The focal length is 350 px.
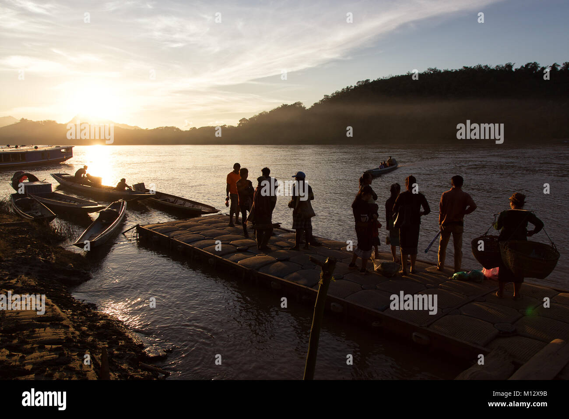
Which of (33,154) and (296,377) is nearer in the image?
(296,377)

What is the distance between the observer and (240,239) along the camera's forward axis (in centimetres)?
1300

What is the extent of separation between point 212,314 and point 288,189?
27546mm

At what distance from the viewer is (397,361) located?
22.5 feet

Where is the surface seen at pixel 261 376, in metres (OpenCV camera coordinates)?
(-0.46, 3.25, 6.75)

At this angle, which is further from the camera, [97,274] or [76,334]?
[97,274]

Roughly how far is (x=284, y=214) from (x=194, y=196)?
13028 millimetres

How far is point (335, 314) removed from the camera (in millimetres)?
8336

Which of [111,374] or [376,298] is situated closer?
[111,374]

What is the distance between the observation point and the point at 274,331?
831cm

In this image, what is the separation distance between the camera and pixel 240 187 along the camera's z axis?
41.1 ft

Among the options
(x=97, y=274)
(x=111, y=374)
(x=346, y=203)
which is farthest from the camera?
(x=346, y=203)

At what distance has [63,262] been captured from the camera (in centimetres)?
1232

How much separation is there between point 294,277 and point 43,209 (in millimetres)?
16948

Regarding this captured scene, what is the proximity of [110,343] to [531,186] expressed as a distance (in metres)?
36.7

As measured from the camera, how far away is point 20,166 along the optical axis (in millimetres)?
55938

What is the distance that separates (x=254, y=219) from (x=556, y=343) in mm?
7761

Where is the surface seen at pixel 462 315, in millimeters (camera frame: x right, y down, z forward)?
(3488, 2072, 6801)

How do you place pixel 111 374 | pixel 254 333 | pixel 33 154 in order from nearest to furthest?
pixel 111 374 → pixel 254 333 → pixel 33 154

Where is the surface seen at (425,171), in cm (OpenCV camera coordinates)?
(1925, -524, 4747)

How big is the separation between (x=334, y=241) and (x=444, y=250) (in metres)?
4.35

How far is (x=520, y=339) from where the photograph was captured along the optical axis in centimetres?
589

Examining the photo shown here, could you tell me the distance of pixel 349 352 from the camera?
7324 mm
